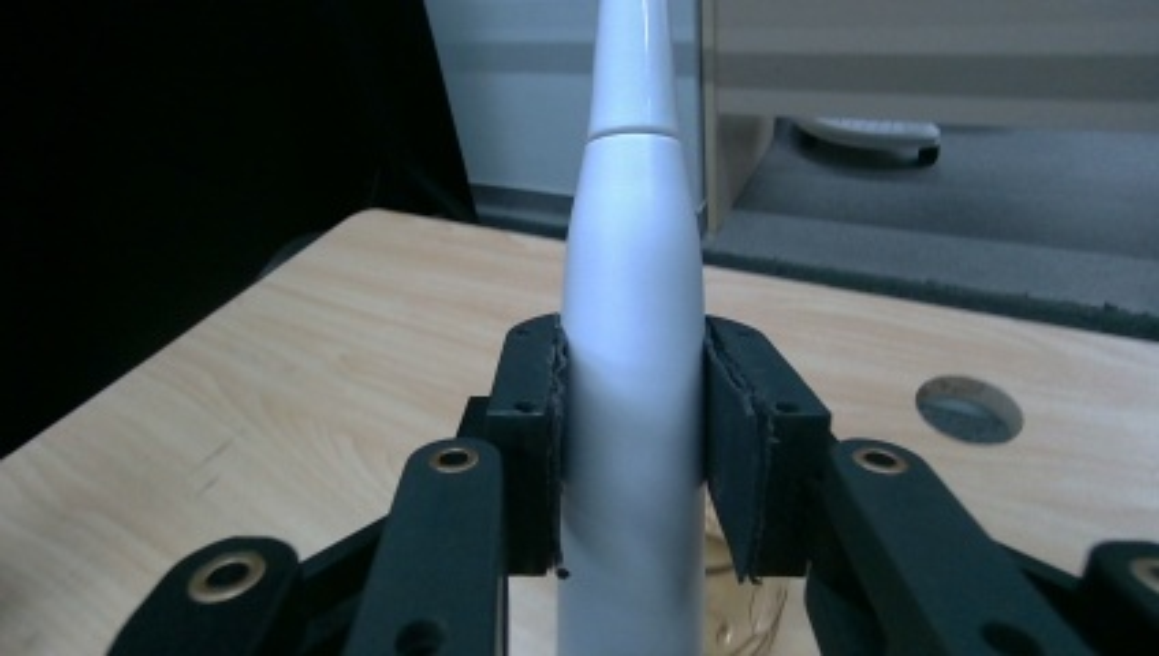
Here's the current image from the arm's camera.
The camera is 0.267m above the table.
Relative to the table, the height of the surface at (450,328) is 0.000m.
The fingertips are 0.187m off the table.
